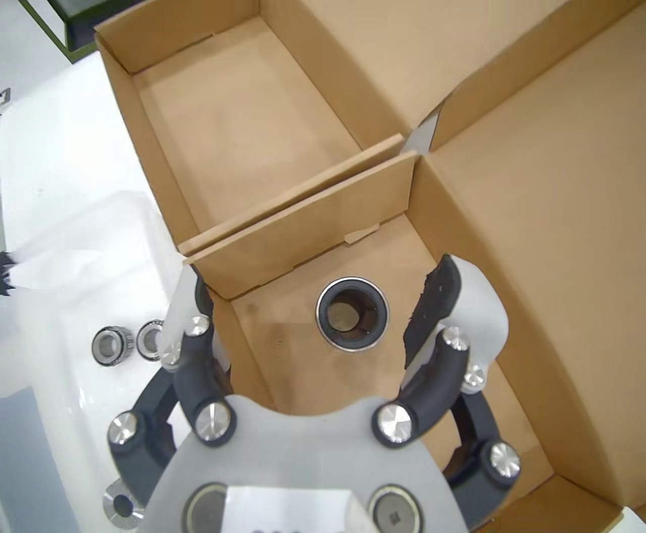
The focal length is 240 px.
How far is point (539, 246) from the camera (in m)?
0.148
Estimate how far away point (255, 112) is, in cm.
28.2
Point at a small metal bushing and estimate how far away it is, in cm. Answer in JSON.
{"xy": [113, 343], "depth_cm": 23.2}
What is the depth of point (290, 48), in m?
0.289
